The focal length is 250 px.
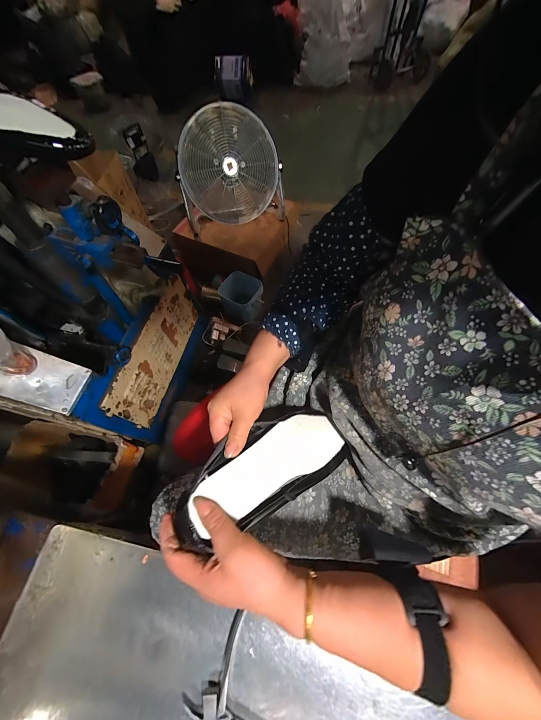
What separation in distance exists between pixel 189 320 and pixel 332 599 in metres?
1.114

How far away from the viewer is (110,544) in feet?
1.335

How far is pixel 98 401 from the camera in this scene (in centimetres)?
72.1

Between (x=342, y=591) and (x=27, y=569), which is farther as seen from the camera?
(x=27, y=569)

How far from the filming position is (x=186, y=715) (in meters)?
0.330

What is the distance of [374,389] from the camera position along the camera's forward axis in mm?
278

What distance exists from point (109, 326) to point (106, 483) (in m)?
0.501

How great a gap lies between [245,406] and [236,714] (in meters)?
0.392

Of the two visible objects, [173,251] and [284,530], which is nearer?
[284,530]

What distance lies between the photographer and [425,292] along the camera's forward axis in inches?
8.50

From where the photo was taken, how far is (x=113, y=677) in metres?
0.344

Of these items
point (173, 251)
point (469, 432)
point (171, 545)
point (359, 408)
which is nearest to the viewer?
point (469, 432)

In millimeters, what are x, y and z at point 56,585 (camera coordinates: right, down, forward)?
(-328, 347, 388)

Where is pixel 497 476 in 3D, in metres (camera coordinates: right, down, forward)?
(0.165, 0.085, 0.184)

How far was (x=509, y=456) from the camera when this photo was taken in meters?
0.173

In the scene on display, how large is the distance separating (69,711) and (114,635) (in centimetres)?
8.2

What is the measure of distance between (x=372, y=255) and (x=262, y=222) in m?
1.523

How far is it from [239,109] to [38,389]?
1565 mm

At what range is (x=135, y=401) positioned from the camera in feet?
2.871

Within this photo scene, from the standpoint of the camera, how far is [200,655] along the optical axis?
1.172ft

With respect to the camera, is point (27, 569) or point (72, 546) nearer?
point (72, 546)

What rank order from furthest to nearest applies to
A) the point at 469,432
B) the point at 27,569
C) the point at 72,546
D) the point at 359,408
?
the point at 27,569 → the point at 72,546 → the point at 359,408 → the point at 469,432

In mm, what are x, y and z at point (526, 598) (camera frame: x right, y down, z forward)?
(221, 205, 217)
